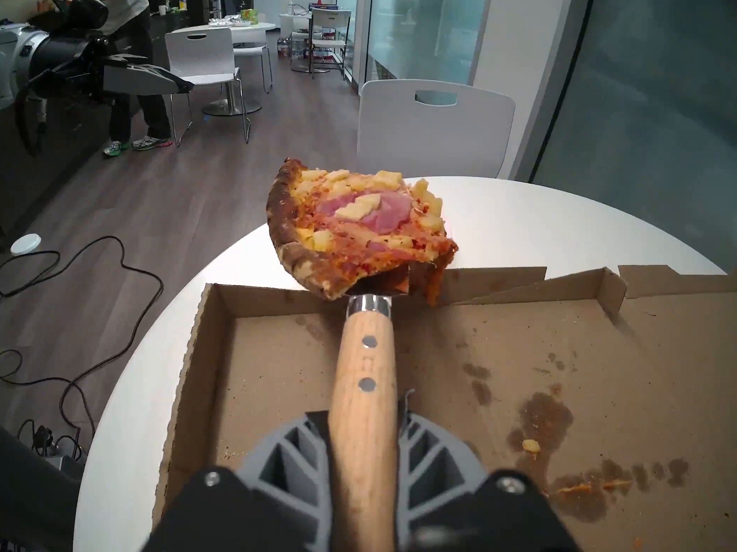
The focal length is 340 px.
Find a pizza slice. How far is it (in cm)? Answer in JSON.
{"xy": [344, 228], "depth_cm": 20.7}
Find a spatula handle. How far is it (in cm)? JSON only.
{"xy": [363, 404], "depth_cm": 10.1}
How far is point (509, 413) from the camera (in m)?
0.267
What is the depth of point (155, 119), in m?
2.360
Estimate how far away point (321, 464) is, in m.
0.081
